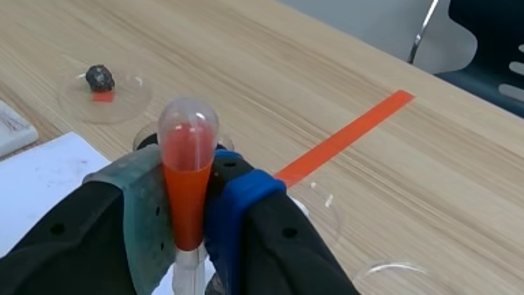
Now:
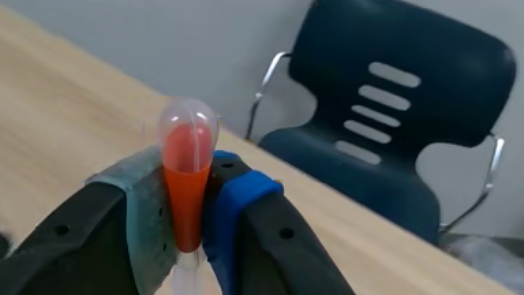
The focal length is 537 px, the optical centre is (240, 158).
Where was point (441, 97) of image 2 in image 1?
out of view
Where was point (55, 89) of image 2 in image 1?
[243, 27]
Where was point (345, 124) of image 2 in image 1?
[510, 66]
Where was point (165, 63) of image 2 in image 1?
[320, 11]
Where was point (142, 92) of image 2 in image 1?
[320, 28]
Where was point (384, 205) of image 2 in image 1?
out of view
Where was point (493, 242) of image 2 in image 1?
out of view
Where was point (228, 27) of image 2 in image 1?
out of view
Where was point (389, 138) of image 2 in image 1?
out of view
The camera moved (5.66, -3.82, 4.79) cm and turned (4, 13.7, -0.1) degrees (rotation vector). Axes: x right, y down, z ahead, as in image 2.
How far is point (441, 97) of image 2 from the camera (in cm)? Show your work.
Match in image 1: out of view, so can't triangulate
Depth ≈ 112.6 cm
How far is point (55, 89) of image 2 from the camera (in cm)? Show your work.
Match in image 1: (243, 27)
Lens distortion: small
Corrected for the turn = (243, 27) rotated by (-4, -13.7, 0.1) degrees = (113, 63)
Shift in x = 113 - 55 = 58 px
Pixels from centre = 113 - 240 = -127 px
Depth = (focal length * move right - pixels from centre * move ahead) / shift = (537 * 5.66 - (-127) * 4.79) / 58 = (3039.42 - (-608.33)) / 58 = 3647.75 / 58 = 62.9 cm
